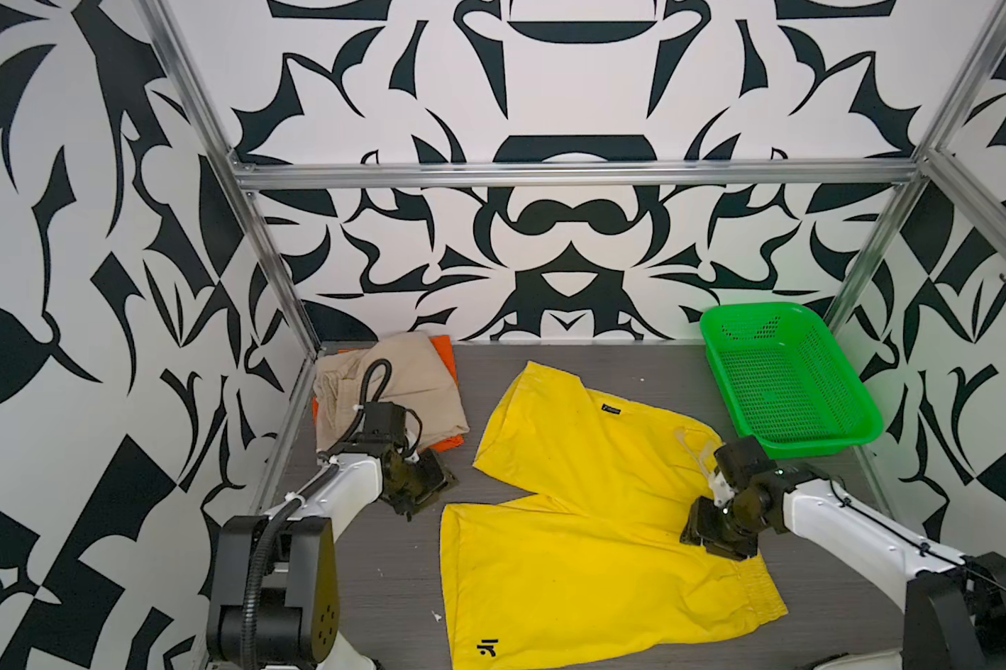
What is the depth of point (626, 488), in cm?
98.4
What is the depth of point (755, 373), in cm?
118.7
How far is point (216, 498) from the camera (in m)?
0.922
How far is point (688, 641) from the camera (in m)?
0.808
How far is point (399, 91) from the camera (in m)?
0.869
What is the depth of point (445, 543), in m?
0.926
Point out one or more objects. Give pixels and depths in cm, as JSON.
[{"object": "orange shorts", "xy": [347, 352], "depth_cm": 115.6}, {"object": "aluminium frame crossbar", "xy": [594, 175], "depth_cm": 95.6}, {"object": "green plastic basket", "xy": [789, 388], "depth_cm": 116.1}]
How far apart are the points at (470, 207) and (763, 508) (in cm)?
74.5
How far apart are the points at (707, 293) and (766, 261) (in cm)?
13.5
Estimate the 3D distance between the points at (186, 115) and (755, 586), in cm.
118.2
